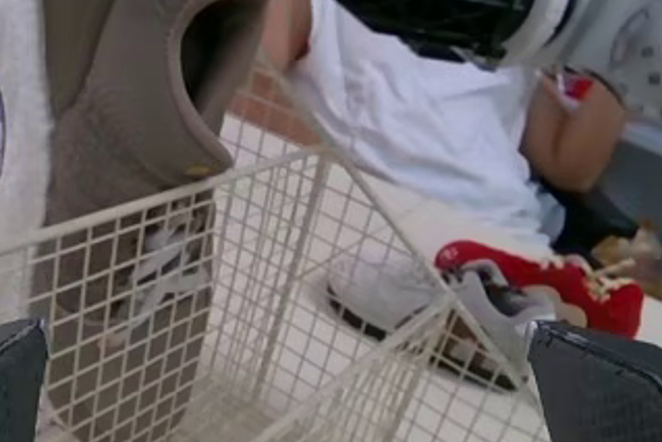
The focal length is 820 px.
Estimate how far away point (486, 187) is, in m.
1.048
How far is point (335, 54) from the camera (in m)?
1.079
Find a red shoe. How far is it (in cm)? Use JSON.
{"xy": [611, 304], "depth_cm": 60.6}
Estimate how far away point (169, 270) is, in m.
0.315
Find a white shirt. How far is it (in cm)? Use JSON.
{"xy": [426, 125], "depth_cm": 104.7}
